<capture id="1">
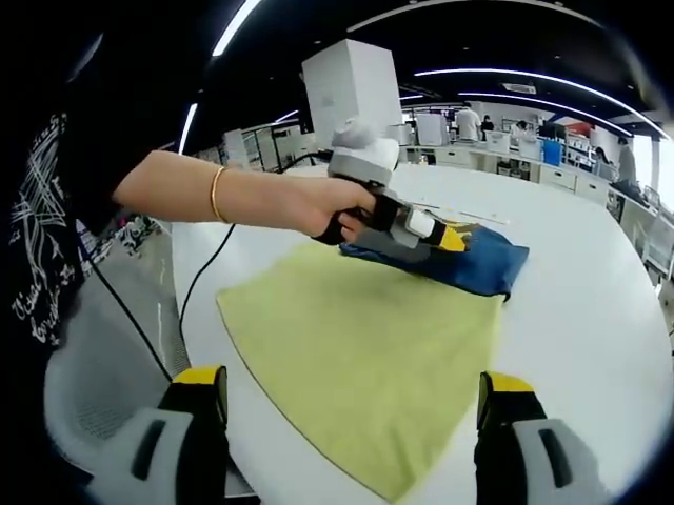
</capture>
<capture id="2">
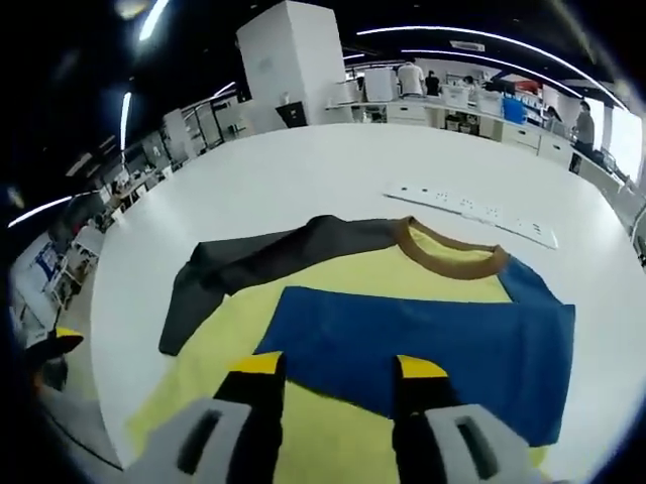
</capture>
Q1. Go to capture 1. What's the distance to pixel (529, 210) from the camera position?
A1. 16.9 inches.

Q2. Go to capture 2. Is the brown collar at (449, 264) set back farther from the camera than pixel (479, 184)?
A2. Nope.

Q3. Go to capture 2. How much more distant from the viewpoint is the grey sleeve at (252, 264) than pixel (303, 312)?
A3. 1.9 inches.

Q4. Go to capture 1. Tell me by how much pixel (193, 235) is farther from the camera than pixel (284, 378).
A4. 20.8 inches.

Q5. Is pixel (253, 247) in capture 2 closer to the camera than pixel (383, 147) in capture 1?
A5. Nope.

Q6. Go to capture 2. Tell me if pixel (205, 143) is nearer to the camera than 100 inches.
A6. Nope.

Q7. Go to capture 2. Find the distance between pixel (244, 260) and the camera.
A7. 9.4 inches.

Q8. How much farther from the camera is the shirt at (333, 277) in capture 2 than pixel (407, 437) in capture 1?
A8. 3.3 inches.

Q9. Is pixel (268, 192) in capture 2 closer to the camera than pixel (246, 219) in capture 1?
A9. Nope.

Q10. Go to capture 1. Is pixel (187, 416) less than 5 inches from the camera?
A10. Yep.

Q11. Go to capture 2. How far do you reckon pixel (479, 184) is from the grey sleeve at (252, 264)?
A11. 16.0 inches.

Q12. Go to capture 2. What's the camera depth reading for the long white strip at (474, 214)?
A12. 10.0 inches.

